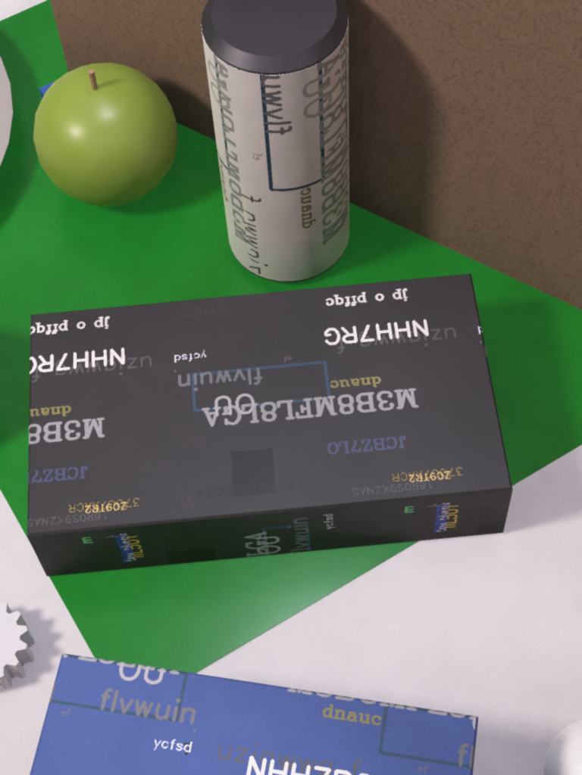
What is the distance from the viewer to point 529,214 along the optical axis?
54.2cm

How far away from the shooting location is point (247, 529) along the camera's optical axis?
0.496 meters

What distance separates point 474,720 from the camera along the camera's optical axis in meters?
0.418

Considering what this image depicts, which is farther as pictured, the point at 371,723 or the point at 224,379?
the point at 224,379

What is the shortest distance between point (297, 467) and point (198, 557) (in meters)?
0.055

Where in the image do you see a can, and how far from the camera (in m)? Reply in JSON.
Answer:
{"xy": [281, 131], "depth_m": 0.497}

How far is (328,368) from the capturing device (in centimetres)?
51.6

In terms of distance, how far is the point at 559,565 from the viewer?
512 millimetres

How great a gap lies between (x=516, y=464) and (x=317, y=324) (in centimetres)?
9.7

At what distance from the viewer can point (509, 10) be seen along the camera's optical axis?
463 millimetres

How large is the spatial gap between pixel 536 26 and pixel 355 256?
0.155m

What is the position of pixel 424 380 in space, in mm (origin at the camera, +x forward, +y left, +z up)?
(512, -51, 3)

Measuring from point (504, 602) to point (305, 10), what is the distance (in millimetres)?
229

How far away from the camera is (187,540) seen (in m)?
0.500

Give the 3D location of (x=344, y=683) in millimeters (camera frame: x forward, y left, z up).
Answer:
(492, -19, -108)

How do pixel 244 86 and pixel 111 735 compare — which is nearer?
pixel 111 735

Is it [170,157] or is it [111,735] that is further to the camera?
[170,157]

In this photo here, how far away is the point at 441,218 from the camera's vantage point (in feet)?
1.892
